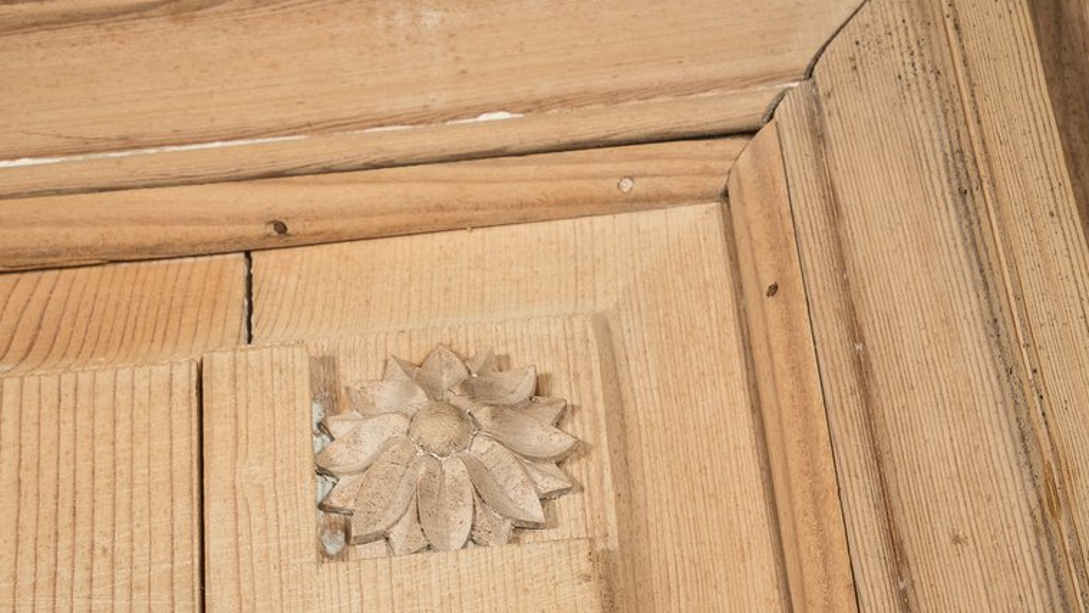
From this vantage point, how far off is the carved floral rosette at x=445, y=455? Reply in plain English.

The carved floral rosette at x=445, y=455 sits about 35.2 cm away.

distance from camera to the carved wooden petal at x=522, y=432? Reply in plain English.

That's 35.5 cm.

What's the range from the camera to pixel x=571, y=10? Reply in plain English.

Around 36.8 cm.

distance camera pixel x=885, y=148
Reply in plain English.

Around 35.1 cm.

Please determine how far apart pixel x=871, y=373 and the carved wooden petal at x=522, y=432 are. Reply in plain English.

7.3 cm

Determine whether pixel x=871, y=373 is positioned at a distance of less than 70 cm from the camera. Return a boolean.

True

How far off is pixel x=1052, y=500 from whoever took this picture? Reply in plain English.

32.1 cm from the camera.

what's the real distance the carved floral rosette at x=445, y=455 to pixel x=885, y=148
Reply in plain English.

That's roughly 11.2 cm.

